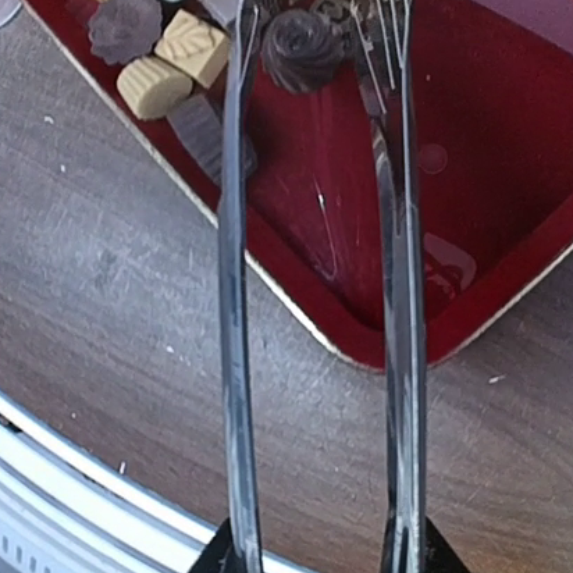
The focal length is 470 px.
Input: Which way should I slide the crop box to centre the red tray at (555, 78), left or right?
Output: right
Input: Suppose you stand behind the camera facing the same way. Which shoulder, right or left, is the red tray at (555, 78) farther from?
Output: left
